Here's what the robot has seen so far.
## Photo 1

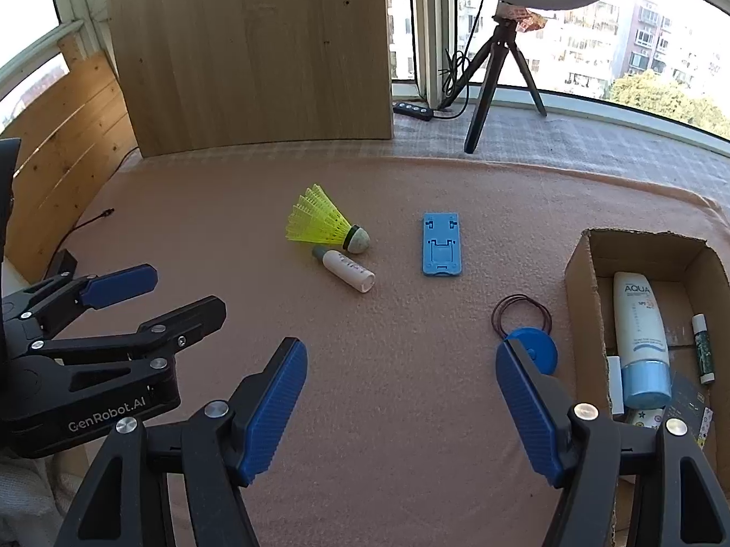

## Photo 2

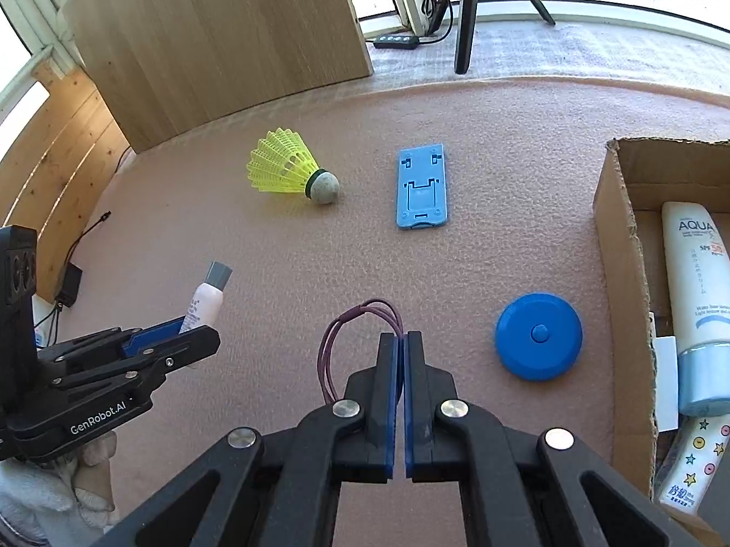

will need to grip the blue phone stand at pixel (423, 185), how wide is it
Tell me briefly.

The blue phone stand at pixel (423, 185): about 38 millimeters.

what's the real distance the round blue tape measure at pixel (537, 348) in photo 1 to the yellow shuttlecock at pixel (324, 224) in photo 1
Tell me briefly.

It's about 224 millimeters.

